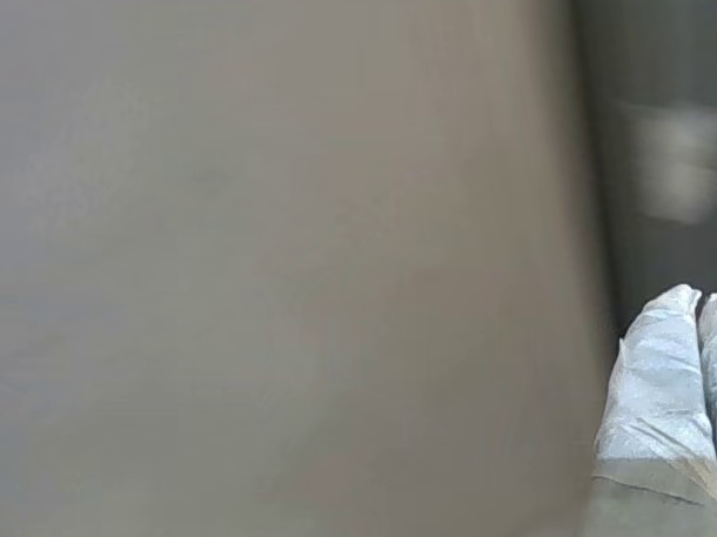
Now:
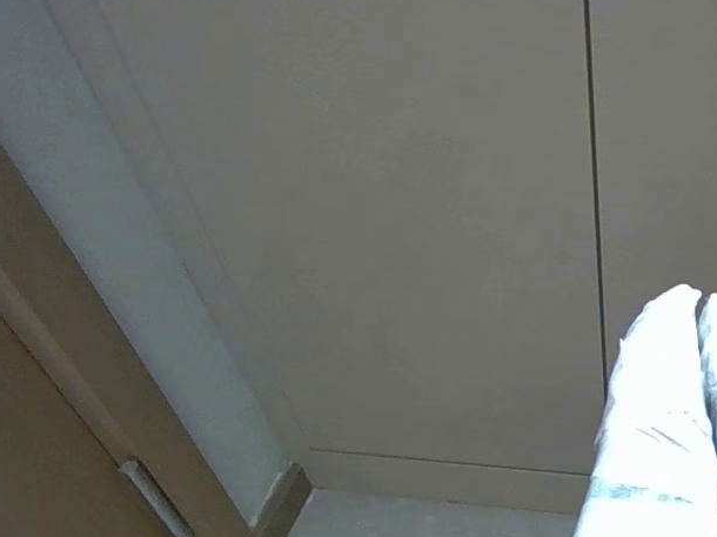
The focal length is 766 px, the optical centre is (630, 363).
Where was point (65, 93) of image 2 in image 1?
out of view
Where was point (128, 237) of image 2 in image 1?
out of view
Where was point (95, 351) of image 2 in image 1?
out of view
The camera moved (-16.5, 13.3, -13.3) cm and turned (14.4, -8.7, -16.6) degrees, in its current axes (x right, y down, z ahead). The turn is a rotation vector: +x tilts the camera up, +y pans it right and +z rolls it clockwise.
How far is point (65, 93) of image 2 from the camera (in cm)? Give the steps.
In image 1: out of view, so can't triangulate
Depth by eye ≈ 75.1 cm
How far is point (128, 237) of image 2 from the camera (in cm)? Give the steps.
In image 1: out of view, so can't triangulate
Depth by eye ≈ 85.3 cm
